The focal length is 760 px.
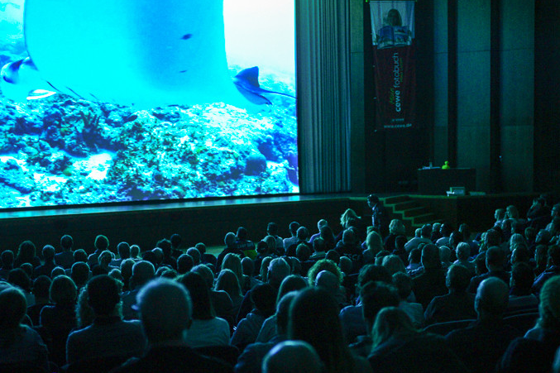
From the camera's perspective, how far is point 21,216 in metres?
12.0

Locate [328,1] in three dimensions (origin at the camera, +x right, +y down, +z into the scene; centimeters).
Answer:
(106, -396, 1647)

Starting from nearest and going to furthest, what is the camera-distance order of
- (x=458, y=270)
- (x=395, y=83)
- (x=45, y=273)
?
1. (x=458, y=270)
2. (x=45, y=273)
3. (x=395, y=83)

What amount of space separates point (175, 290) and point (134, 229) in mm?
10046

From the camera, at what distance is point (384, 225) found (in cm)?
1268

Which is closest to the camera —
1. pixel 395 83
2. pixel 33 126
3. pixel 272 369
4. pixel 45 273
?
pixel 272 369

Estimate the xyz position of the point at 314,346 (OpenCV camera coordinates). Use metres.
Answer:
(0.12, 0.54, 2.51)

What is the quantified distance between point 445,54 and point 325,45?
2578 millimetres

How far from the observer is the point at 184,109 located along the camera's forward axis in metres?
14.7

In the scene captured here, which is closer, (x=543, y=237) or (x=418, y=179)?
(x=543, y=237)

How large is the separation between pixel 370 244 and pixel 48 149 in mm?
7708

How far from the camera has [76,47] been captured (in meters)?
13.9

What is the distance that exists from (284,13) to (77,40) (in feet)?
14.0

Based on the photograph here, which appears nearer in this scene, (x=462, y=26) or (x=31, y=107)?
(x=31, y=107)

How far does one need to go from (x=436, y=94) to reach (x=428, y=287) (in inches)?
449

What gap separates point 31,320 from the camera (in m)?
5.54

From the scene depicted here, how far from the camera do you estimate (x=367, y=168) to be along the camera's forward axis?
1622 centimetres

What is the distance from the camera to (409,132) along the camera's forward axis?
659 inches

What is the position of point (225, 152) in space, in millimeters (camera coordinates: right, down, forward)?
(-1068, -662, 15121)

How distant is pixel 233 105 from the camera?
1498 cm

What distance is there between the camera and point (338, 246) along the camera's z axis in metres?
7.69

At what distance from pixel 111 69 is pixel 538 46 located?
8.27 m
